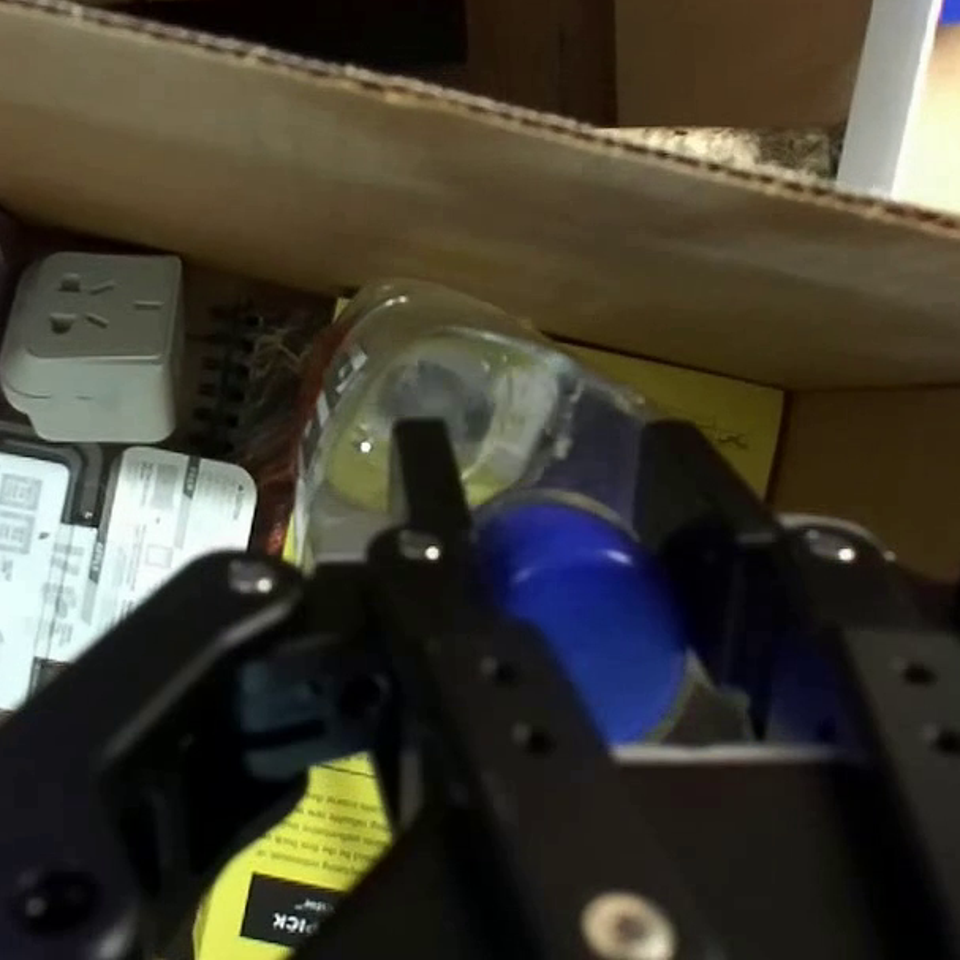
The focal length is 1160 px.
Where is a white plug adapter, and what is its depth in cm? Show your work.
Pixel: (92, 332)
Endpoints: (86, 440), (94, 253)
Size in pixels = sqrt((94 - 86)^2 + (440 - 253)^2) = 187 px
Actual size: about 5.7 cm
Distance = focal length * actual size / size in pixels = 1160 * 5.7 / 187 = 35.4 cm
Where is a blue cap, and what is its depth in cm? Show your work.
Pixel: (570, 570)
Endpoints: (514, 505), (674, 704)
Size in pixels = sqrt((674 - 514)^2 + (704 - 505)^2) = 255 px
Actual size: about 3.2 cm
Distance = focal length * actual size / size in pixels = 1160 * 3.2 / 255 = 14.6 cm
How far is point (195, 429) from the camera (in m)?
0.377
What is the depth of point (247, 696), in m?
0.113
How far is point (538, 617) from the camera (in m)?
0.145
